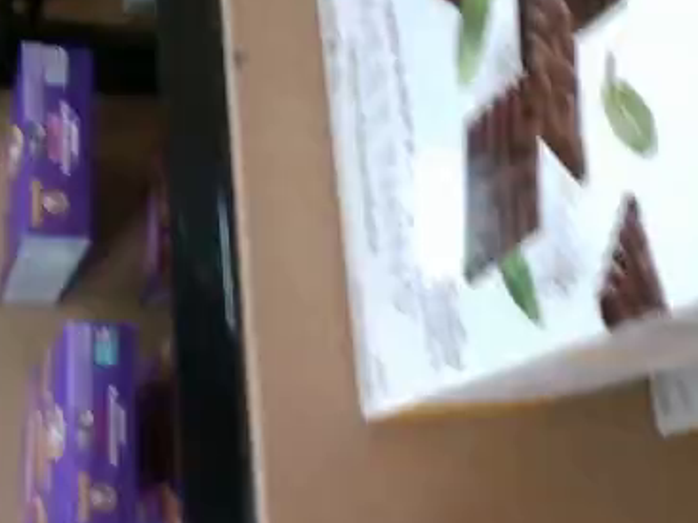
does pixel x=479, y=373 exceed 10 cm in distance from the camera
Yes.
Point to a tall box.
x=578, y=86
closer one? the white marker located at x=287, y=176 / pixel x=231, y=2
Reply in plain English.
I can't find the white marker in this picture.
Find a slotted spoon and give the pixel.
I can't see the slotted spoon here.
